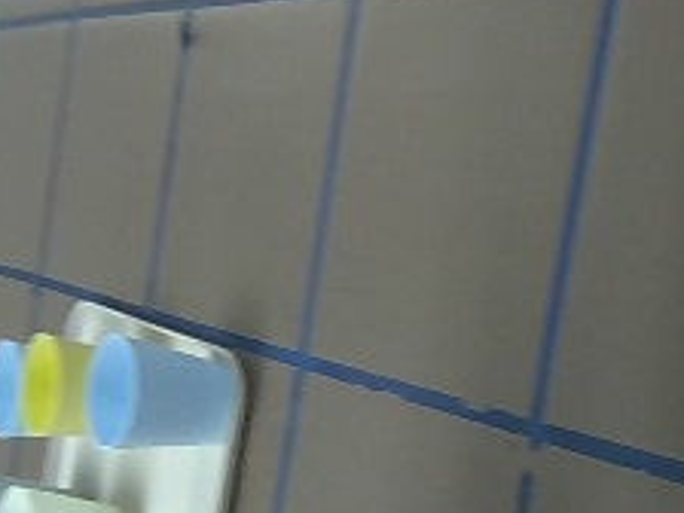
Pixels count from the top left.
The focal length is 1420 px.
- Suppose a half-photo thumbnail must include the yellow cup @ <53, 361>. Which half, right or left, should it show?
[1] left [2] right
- [1]
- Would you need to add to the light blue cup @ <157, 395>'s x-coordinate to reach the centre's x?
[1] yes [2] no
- [1]
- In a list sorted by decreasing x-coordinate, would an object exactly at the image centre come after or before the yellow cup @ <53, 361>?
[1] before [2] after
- [1]
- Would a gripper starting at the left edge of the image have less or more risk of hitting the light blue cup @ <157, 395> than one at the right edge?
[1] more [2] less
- [1]
